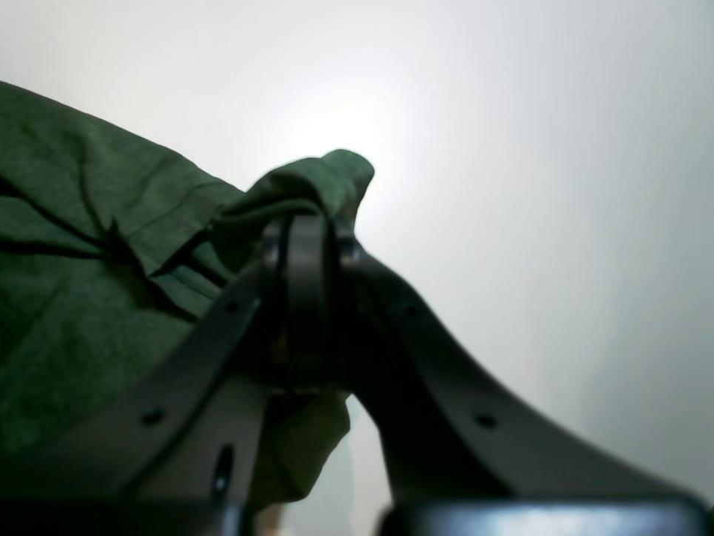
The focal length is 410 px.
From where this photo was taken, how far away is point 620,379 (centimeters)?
28.7 cm.

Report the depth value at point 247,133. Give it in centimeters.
24.7 cm.

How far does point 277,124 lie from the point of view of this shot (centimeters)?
25.6 cm.

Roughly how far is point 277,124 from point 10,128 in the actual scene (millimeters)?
139 mm.

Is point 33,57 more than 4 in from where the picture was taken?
Yes.

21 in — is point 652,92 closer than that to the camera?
Yes.

